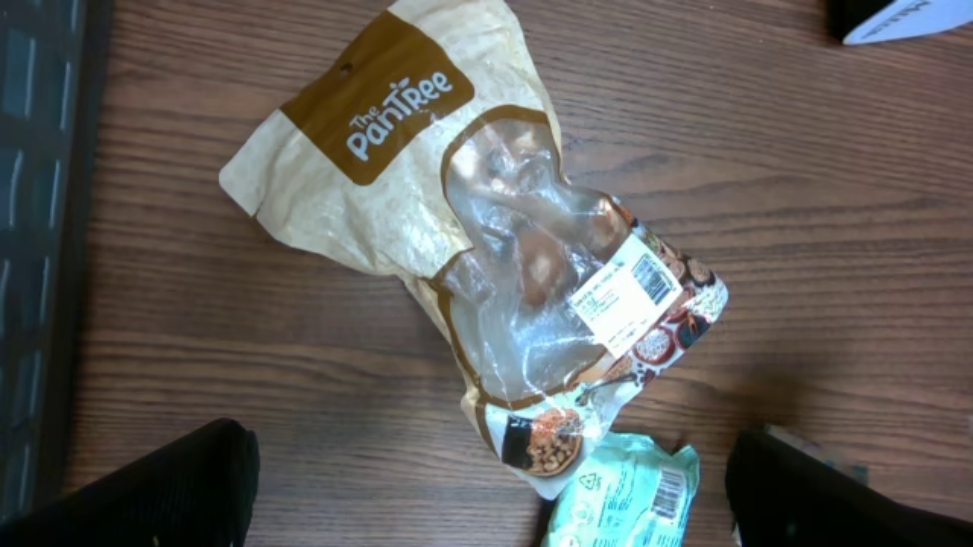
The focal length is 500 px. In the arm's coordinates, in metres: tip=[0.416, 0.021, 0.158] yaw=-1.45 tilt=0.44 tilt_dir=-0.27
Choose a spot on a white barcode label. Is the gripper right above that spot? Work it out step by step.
White barcode label: at (619, 303)
Spot straight below the gripper: (430, 323)
Offset right in the image ≈ 0.086 m
Offset up in the image ≈ 0.015 m
Image right, in the arm's axes = (cos(yaw), sin(yaw)) = (cos(-1.45), sin(-1.45)) = (0.121, -0.993)
Image up, in the arm's axes = (-sin(yaw), cos(yaw)) = (0.993, 0.121)
Move = offset right · image right + offset up · image up = 0.086 · (0.121, -0.993) + 0.015 · (0.993, 0.121) = (0.025, -0.084) m
Goal = tip + move = (0.416, 0.021) + (0.025, -0.084) = (0.441, -0.063) m
Distance to move = √(0.025² + (-0.084)²) = 0.088 m
Lined up (within 0.02 m)? 0.088 ≥ 0.02, so no
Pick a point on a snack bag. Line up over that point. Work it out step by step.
Snack bag: at (397, 175)
Spot straight below the gripper: (430, 323)
Offset right in the image ≈ -0.017 m
Offset up in the image ≈ 0.069 m
Image right, in the arm's axes = (cos(yaw), sin(yaw)) = (cos(-1.45), sin(-1.45)) = (0.121, -0.993)
Image up, in the arm's axes = (-sin(yaw), cos(yaw)) = (0.993, 0.121)
Move = offset right · image right + offset up · image up = -0.017 · (0.121, -0.993) + 0.069 · (0.993, 0.121) = (0.066, 0.025) m
Goal = tip + move = (0.416, 0.021) + (0.066, 0.025) = (0.482, 0.046) m
Distance to move = √(0.066² + 0.025²) = 0.071 m
Lined up before the move (within 0.02 m)? 0.071 ≥ 0.02, so no
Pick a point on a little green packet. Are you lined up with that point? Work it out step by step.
Little green packet: at (627, 496)
Spot straight below the gripper: (430, 323)
Offset right in the image ≈ 0.102 m
Offset up in the image ≈ -0.089 m
Image right, in the arm's axes = (cos(yaw), sin(yaw)) = (cos(-1.45), sin(-1.45)) = (0.121, -0.993)
Image up, in the arm's axes = (-sin(yaw), cos(yaw)) = (0.993, 0.121)
Move = offset right · image right + offset up · image up = 0.102 · (0.121, -0.993) + (-0.089) · (0.993, 0.121) = (-0.076, -0.112) m
Goal = tip + move = (0.416, 0.021) + (-0.076, -0.112) = (0.340, -0.091) m
Distance to move = √((-0.076)² + (-0.112)²) = 0.135 m
Lined up (within 0.02 m)? 0.135 ≥ 0.02, so no
